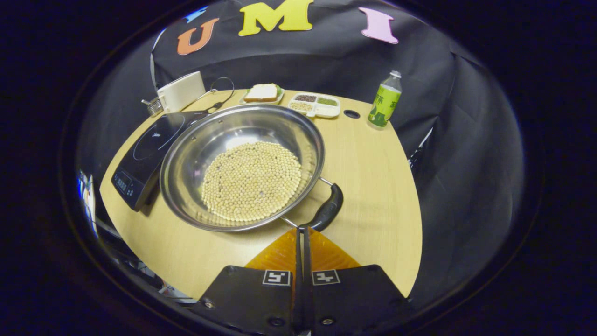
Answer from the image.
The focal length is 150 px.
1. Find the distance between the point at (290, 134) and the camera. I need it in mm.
I'd estimate 289 mm.
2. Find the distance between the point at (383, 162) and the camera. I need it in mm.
I'd estimate 309 mm.
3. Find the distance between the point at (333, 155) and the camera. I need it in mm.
I'd estimate 316 mm.
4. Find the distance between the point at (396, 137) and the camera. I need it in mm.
I'd estimate 379 mm.
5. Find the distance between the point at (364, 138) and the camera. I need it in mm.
I'd estimate 361 mm.
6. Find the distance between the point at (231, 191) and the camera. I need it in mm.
I'd estimate 236 mm.
